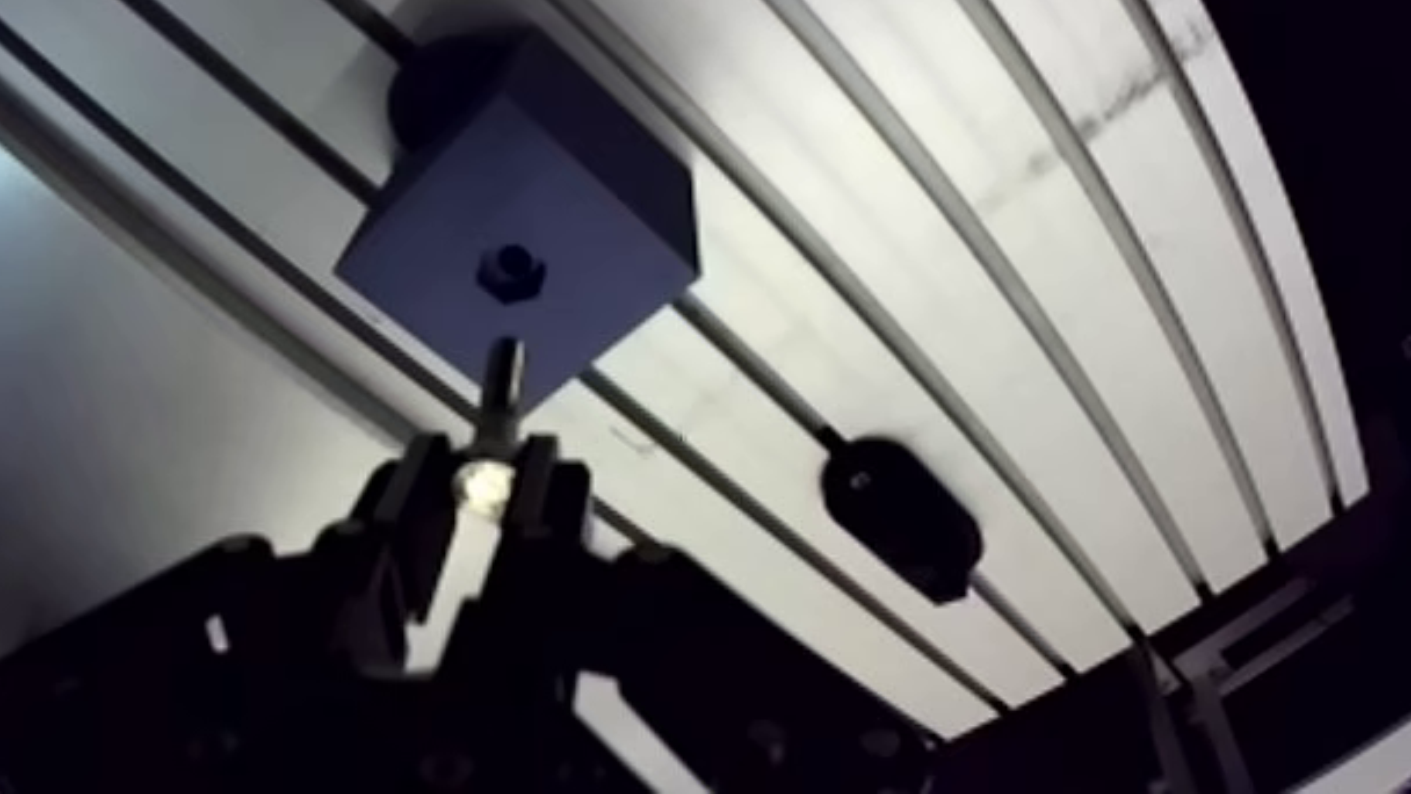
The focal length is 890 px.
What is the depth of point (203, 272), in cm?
32.1
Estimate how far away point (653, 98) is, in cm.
28.7
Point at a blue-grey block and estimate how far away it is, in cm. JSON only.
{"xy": [548, 177], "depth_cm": 22.5}
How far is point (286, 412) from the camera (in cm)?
35.2
